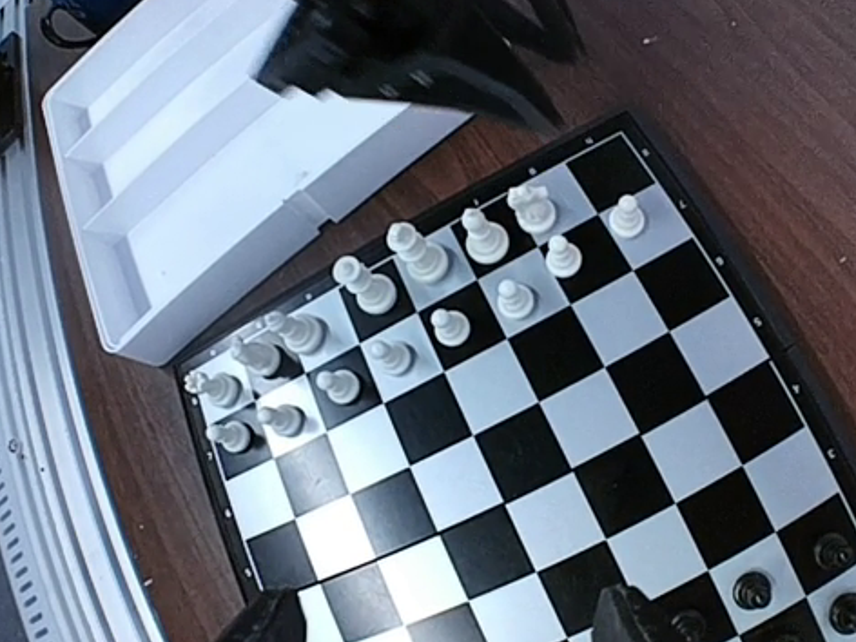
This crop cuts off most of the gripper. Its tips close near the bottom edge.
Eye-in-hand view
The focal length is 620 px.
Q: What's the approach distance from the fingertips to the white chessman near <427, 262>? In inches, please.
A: 7.9in
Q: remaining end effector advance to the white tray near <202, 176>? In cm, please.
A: 30.8cm
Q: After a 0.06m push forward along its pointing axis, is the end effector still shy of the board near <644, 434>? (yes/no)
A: yes
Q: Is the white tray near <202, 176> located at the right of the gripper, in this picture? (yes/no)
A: no
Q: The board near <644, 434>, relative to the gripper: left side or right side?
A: right
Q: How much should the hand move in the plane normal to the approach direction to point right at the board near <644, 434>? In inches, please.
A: right 3.2in and down 2.4in
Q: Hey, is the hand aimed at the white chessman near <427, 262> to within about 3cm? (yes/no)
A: yes
